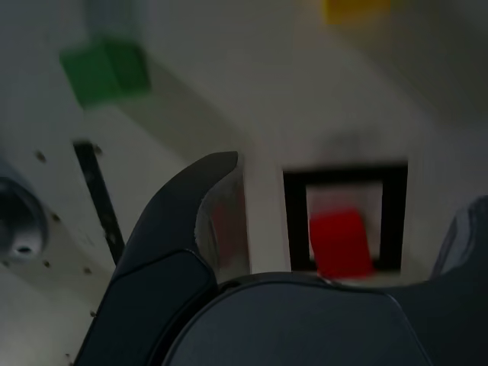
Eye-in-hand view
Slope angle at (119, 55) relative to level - 86°
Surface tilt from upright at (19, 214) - 61°
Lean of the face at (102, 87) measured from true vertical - 87°
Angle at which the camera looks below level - 66°
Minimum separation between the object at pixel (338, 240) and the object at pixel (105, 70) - 17.1 cm
